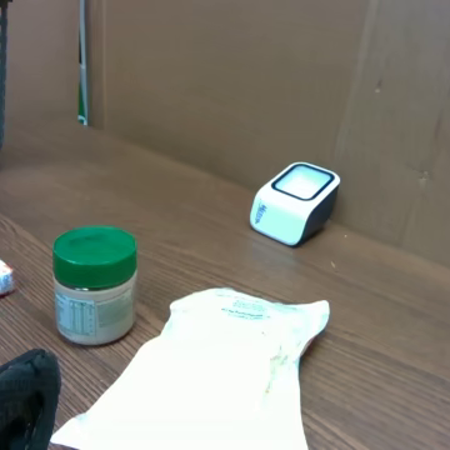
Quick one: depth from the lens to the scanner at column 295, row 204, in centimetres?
I'd estimate 56.6 centimetres.
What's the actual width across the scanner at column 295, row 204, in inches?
Just about 4.2 inches.
